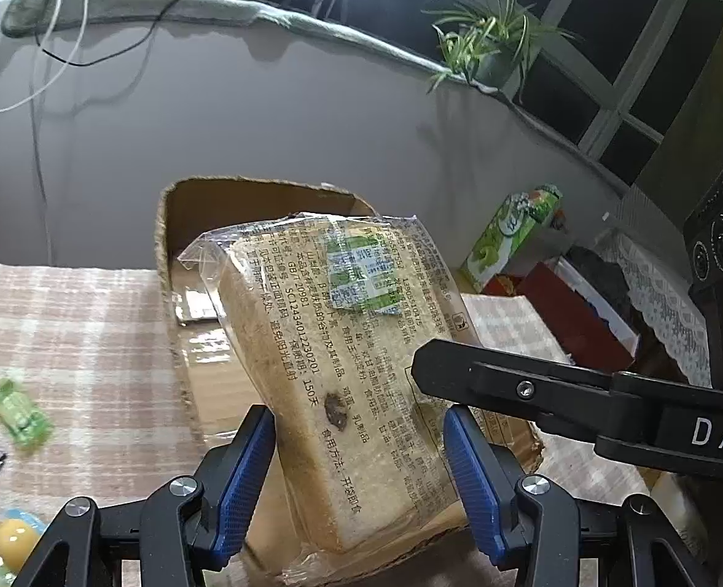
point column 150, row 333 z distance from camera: 21.2 centimeters
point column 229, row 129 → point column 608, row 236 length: 113.8 centimeters
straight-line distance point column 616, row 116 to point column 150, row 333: 227.6 centimeters
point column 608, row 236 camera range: 104.4 centimeters
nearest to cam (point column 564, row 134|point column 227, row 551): point column 227, row 551
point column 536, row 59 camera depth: 131.3 centimeters
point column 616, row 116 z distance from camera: 156.4 centimeters
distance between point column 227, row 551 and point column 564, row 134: 214.1 centimeters
